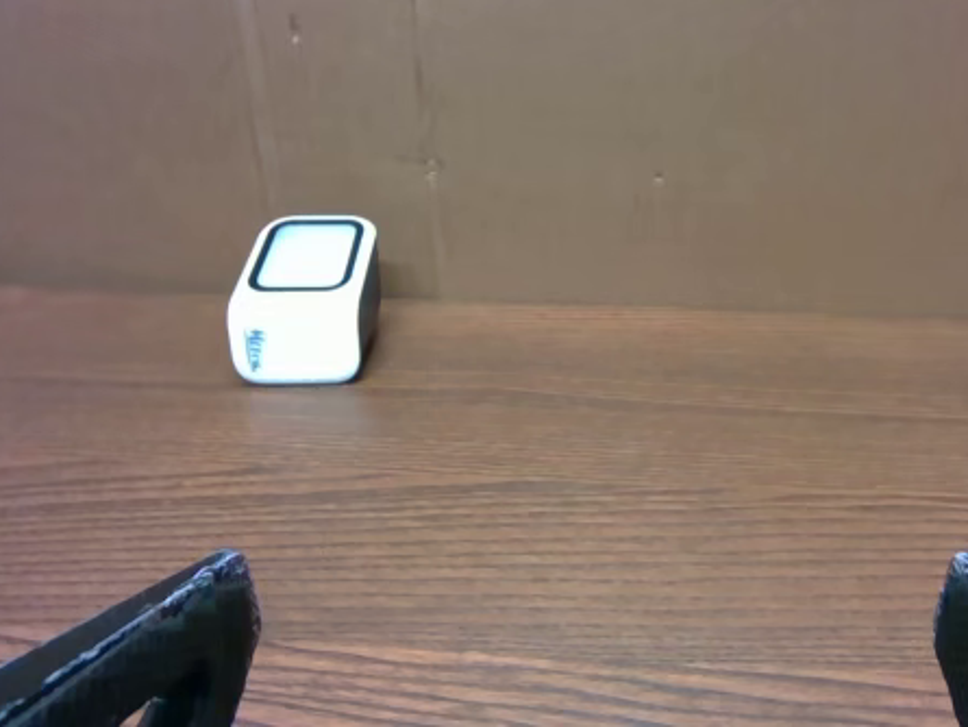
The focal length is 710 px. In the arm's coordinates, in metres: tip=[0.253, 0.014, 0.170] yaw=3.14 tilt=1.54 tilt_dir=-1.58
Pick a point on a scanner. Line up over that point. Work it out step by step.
Scanner: at (305, 299)
Spot straight below the gripper: below the image
Offset right in the image ≈ -0.198 m
Offset up in the image ≈ 0.378 m
Image right, in the arm's axes = (cos(yaw), sin(yaw)) = (cos(3.14), sin(3.14)) = (-1.000, 0.002)
Image up, in the arm's axes = (-sin(yaw), cos(yaw)) = (-0.002, -1.000)
Move = offset right × image right + offset up × image up = -0.198 × (-1.000, 0.002) + 0.378 × (-0.002, -1.000) = (0.197, -0.378) m
Target = tip + move = (0.253, 0.014) + (0.197, -0.378) = (0.450, -0.364) m
Distance to move = √(0.197² + (-0.378)²) = 0.426 m
Lined up already (within 0.02 m)? 0.426 ≥ 0.02, so no
